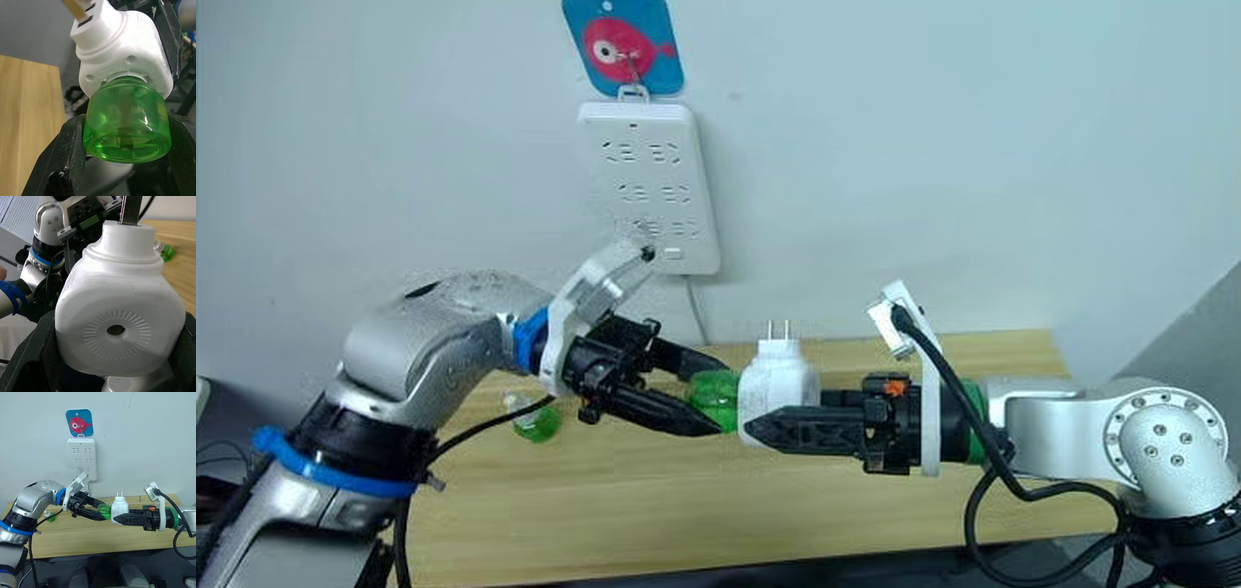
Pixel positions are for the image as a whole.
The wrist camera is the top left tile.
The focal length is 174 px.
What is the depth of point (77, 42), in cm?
8.5
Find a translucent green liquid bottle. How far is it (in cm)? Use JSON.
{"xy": [125, 125], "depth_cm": 7.1}
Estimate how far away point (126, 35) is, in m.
0.09
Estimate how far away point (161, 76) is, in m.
0.10
